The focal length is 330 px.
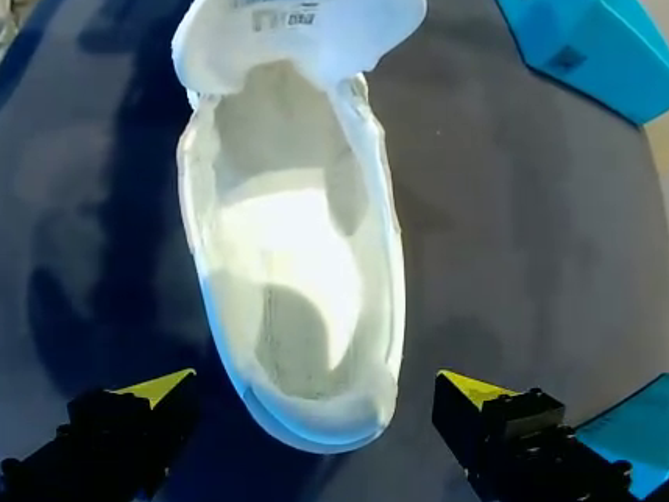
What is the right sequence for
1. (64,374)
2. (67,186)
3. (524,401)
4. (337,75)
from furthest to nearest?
(67,186), (64,374), (337,75), (524,401)

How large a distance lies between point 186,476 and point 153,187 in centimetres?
21.1

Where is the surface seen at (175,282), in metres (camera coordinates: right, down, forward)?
(-0.105, 0.021, 0.199)

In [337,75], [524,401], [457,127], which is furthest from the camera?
[457,127]

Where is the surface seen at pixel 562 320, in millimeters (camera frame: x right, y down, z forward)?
(215, 63, 250)

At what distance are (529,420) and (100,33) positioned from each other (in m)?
0.416

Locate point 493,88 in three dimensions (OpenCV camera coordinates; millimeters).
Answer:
(163, -165, 276)

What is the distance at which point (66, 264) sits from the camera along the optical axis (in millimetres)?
184

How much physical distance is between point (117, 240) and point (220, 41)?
0.170 m

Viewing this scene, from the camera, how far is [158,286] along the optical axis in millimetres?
196

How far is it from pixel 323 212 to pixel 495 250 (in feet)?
0.477

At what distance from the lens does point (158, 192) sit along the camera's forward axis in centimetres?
20.5

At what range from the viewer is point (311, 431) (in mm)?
91

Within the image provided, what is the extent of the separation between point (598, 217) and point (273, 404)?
1.233 feet

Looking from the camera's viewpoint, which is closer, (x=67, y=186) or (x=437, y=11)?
(x=67, y=186)

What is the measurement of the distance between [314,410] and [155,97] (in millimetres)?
252

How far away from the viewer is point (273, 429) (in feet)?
0.316

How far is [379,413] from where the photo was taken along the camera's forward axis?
9.8 centimetres

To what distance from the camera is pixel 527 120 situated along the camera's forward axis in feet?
0.914

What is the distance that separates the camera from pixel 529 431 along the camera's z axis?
6.2 cm

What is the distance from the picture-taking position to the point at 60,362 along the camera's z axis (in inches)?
6.74

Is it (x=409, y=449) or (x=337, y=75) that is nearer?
(x=337, y=75)

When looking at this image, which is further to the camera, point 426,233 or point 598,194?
point 598,194
